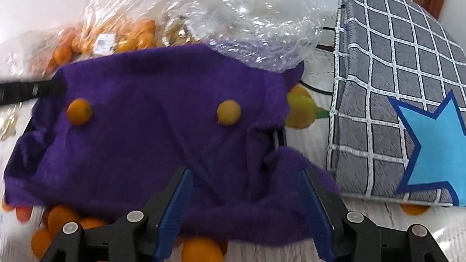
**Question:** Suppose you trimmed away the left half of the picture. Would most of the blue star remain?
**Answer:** yes

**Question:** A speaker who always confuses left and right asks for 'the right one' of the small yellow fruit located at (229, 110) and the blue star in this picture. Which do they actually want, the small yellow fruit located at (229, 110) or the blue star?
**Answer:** the small yellow fruit

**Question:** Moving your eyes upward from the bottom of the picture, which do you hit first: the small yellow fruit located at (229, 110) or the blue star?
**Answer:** the blue star

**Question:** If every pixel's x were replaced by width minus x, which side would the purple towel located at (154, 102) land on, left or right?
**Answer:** right

